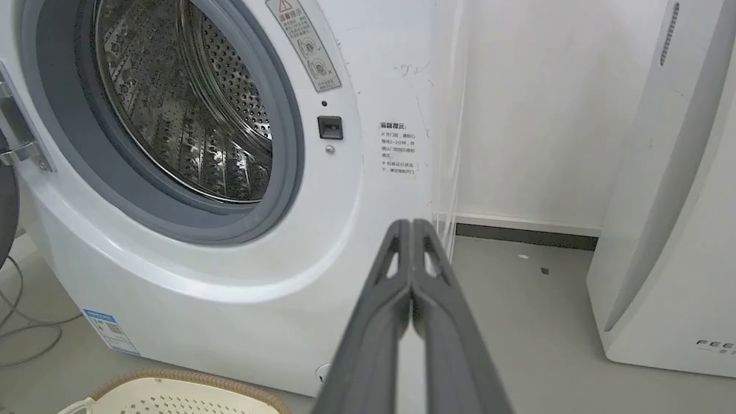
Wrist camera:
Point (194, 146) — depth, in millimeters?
About 578 millimeters from the camera.
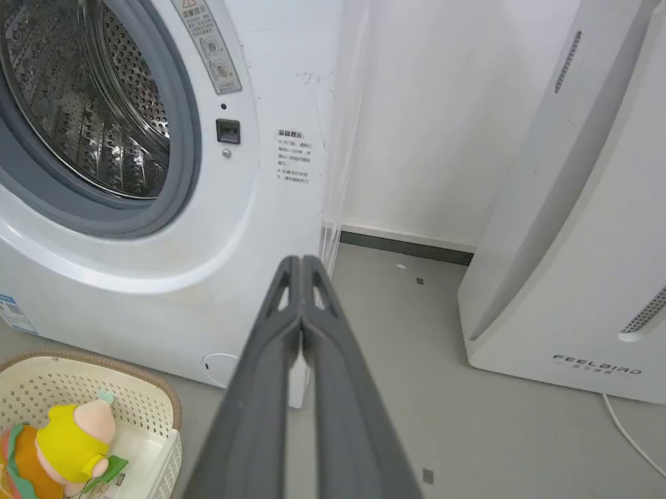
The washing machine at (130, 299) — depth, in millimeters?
About 463 millimeters from the camera.
